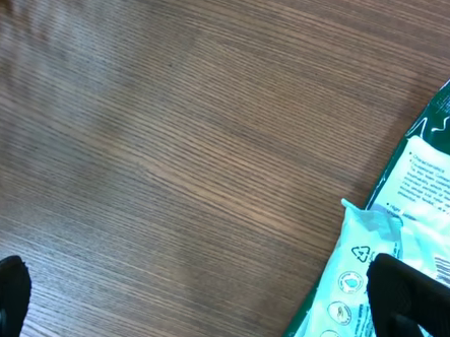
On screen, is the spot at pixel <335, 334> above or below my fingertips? Below.
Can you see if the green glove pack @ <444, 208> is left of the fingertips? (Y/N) N.
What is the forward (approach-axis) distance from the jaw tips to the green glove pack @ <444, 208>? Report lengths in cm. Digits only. 9.5
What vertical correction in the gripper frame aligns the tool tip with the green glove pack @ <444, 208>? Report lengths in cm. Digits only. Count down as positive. 4.3
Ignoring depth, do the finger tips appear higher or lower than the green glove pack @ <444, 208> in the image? Lower.
